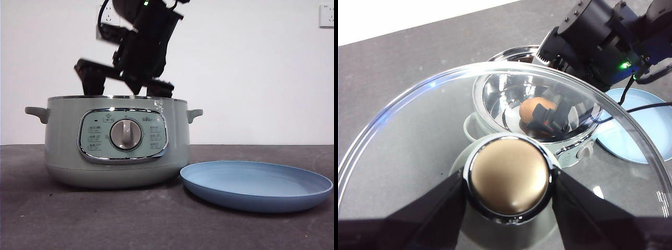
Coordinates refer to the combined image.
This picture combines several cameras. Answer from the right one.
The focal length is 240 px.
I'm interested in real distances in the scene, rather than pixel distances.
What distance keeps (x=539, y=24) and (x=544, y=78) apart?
0.640 m

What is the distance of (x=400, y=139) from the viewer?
0.532 m

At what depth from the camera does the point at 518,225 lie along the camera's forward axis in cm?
11.3

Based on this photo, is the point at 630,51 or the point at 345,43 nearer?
the point at 630,51

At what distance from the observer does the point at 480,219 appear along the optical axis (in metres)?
0.115

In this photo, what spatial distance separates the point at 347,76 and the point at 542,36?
1.872 ft

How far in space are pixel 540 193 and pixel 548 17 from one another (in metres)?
0.790

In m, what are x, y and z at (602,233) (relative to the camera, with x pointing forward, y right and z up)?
(0.072, 0.028, -0.033)

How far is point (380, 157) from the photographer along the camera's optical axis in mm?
507

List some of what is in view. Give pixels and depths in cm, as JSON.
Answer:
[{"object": "lid", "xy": [416, 146], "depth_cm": 52.1}]

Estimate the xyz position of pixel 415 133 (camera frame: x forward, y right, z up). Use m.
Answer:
(0.541, -0.212, -0.019)

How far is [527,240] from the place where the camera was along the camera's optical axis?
0.115 m

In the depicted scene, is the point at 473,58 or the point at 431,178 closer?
the point at 431,178

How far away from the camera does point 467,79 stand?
187mm

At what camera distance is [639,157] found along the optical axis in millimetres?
492

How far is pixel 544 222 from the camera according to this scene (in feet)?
0.387

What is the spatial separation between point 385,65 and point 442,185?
69.1cm

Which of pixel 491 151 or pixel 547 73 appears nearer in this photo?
pixel 491 151
